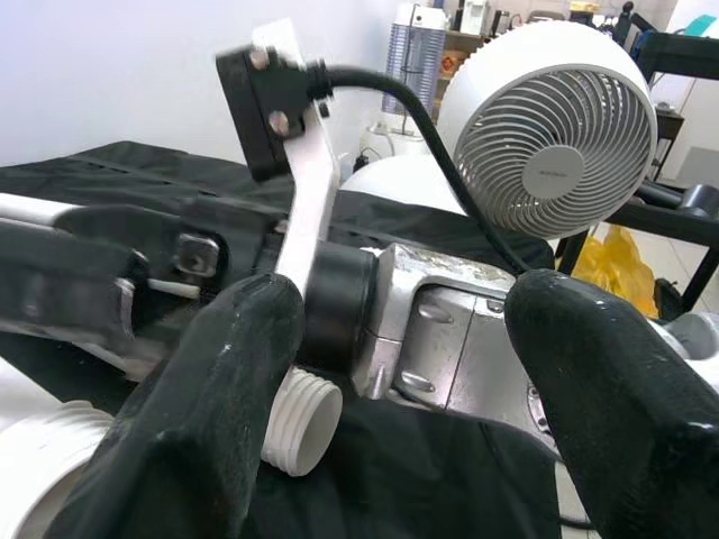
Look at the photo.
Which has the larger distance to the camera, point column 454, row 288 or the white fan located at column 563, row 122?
the white fan located at column 563, row 122
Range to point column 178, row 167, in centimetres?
56.2 centimetres
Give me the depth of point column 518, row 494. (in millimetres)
283 millimetres
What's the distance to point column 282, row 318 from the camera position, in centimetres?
8.9 centimetres
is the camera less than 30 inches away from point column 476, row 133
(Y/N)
Y
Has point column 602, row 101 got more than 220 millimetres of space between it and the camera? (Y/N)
Y
